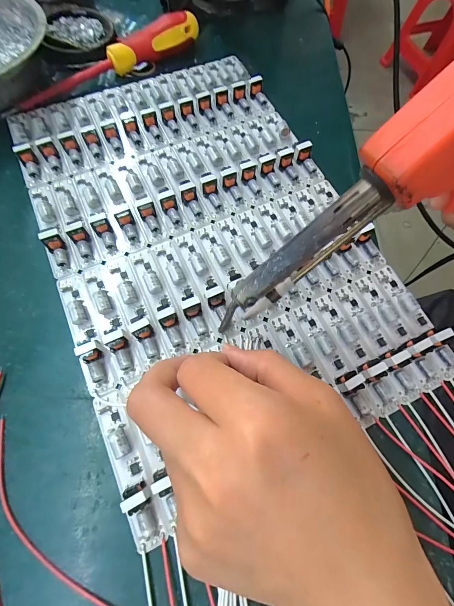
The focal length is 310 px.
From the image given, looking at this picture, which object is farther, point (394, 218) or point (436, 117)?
point (394, 218)

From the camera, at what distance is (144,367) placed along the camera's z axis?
0.176 m

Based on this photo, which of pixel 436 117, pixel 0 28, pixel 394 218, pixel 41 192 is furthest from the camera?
pixel 394 218

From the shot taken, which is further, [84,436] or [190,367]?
[84,436]

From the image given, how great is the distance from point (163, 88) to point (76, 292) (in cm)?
18.9

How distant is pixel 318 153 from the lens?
23.9 cm

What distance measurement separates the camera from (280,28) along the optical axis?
307mm

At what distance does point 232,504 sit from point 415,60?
1.879 metres

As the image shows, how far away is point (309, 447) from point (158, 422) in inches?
2.09

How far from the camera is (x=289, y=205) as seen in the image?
0.217 meters

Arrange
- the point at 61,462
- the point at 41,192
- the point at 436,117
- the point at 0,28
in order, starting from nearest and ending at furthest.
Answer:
the point at 436,117
the point at 61,462
the point at 41,192
the point at 0,28

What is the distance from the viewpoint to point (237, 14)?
30.6cm

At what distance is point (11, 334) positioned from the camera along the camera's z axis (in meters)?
0.183

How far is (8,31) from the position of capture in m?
0.263

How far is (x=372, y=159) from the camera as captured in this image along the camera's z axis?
0.402ft

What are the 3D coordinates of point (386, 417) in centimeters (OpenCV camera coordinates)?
(8.6, 6.1, 17.0)

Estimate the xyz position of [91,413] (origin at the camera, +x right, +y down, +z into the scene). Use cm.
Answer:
(-7.2, 5.8, 16.8)

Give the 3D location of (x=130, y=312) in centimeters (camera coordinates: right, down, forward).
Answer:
(-5.7, 0.6, 18.7)

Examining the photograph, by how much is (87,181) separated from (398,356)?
22.9 centimetres

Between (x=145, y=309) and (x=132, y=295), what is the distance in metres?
0.011

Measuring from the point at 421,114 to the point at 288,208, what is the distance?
106 millimetres

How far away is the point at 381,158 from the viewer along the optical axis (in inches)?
4.71

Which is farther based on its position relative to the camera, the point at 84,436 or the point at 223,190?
the point at 223,190
